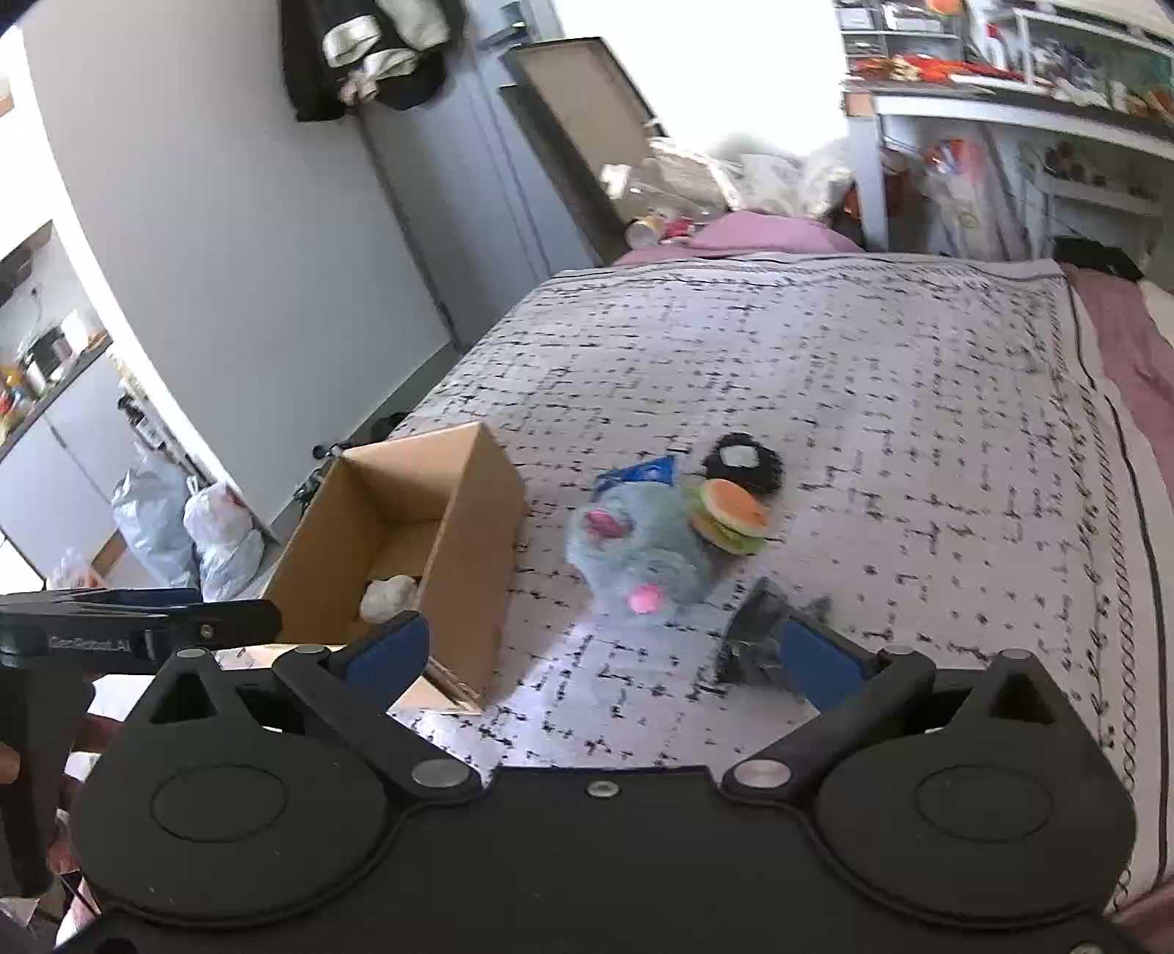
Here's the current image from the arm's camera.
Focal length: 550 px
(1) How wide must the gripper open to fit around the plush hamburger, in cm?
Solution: 5.3
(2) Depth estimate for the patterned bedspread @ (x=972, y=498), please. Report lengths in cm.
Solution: 32.1
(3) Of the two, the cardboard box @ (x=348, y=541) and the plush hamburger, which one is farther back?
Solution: cardboard box
